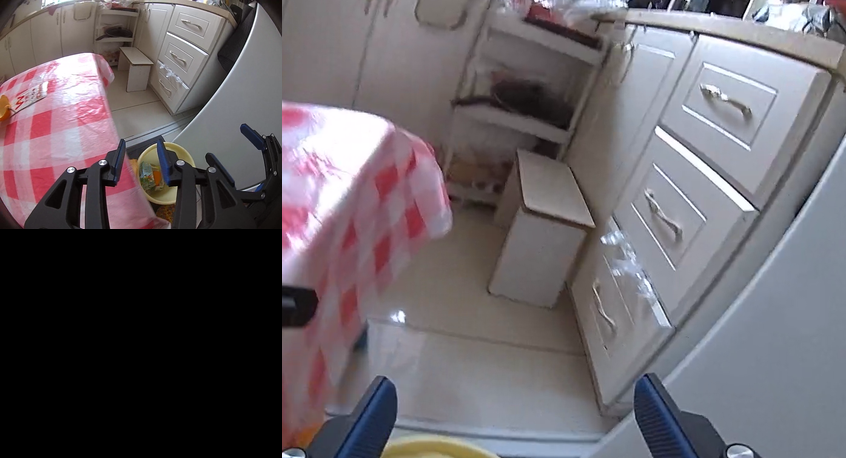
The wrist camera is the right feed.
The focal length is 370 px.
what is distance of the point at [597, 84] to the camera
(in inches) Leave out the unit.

42.3

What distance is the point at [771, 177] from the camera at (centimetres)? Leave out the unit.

43.8

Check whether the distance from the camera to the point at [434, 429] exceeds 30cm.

yep

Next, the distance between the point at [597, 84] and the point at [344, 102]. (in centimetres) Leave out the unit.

88.5

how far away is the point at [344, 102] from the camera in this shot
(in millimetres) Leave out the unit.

1135

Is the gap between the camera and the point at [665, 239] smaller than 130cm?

yep

